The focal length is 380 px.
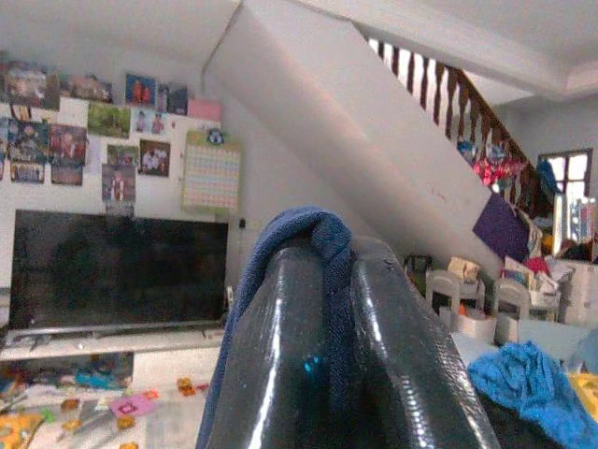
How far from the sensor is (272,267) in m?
0.08

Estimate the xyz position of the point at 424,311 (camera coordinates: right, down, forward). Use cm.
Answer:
(2.2, 1.5, 6.8)

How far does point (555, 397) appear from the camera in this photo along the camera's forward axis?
0.74 metres

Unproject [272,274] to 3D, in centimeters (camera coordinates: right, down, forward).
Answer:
(-0.6, 1.0, 7.7)

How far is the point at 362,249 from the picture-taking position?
0.288ft

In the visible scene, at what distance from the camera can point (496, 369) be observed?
0.79 meters

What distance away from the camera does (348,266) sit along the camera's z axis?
0.09 meters

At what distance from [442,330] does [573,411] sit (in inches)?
34.61

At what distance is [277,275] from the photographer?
7.5 cm

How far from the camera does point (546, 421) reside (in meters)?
0.70

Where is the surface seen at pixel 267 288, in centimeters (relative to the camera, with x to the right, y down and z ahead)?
(-0.6, 1.2, 7.3)

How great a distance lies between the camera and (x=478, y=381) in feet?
2.60

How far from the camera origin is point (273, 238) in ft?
0.28
